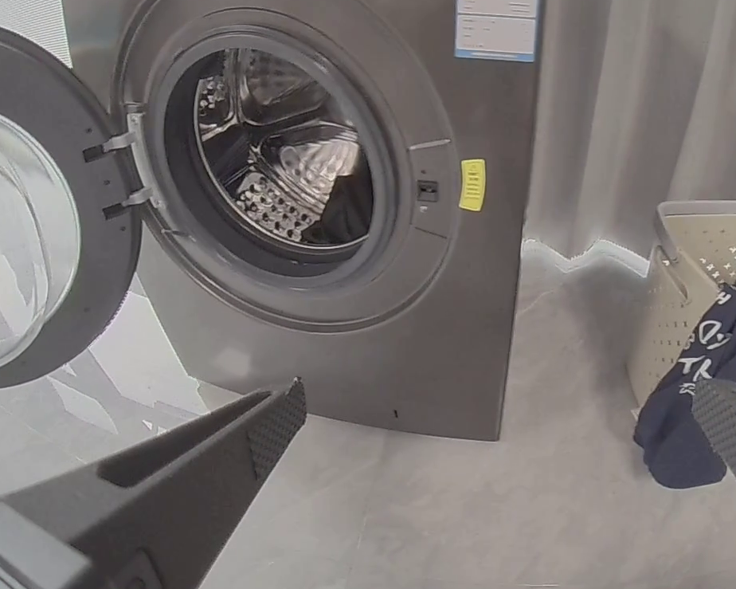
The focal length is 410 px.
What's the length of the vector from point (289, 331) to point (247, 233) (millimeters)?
Around 148 millimeters.
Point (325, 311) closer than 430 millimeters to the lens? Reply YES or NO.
NO.
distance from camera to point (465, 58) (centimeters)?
Around 29.3 centimeters.
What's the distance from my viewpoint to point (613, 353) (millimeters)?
Around 755 millimeters.
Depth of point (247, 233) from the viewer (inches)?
Around 23.7 inches.
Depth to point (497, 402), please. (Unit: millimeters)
Around 575 millimeters.
